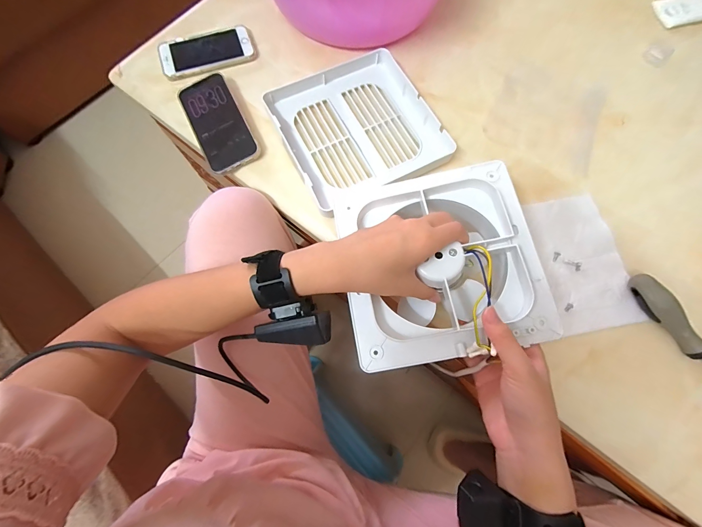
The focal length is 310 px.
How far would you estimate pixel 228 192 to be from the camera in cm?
40.0

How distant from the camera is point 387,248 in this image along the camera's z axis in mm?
275

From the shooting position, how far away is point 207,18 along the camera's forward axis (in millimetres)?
499

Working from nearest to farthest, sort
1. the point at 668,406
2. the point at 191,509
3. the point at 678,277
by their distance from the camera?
the point at 191,509, the point at 668,406, the point at 678,277

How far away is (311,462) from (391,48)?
1.974 feet

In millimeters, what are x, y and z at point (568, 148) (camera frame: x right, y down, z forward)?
(311, -164, 447)

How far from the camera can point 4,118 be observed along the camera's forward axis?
903 millimetres

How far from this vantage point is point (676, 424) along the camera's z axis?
34.9 centimetres

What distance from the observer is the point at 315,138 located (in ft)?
1.43

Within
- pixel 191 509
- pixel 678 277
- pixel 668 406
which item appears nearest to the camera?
pixel 191 509

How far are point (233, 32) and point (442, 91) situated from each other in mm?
337

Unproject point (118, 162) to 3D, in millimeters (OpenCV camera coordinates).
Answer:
(-788, -343, 1060)

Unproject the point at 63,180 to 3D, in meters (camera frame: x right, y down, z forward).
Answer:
(-0.892, -0.256, 0.970)

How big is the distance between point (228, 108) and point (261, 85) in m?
0.07

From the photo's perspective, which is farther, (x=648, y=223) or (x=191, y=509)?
(x=648, y=223)

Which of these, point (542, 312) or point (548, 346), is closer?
point (542, 312)

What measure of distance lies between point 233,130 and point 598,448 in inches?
23.16

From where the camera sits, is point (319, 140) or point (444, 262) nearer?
point (444, 262)

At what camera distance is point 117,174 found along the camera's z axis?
1.07m

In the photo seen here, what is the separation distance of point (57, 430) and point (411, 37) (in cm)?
62.3

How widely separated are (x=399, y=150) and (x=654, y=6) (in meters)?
0.52

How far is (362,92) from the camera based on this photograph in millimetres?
461

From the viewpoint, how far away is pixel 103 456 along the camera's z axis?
0.729ft
